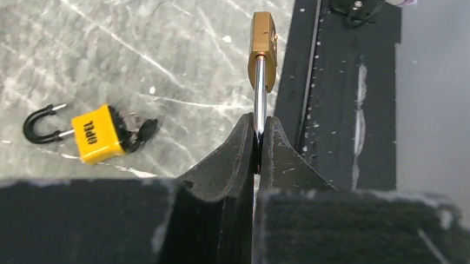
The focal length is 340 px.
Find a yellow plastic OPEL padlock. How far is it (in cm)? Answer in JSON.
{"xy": [107, 134], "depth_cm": 30.3}
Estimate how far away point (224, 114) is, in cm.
37.3
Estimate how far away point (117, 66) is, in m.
0.361
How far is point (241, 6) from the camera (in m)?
0.435
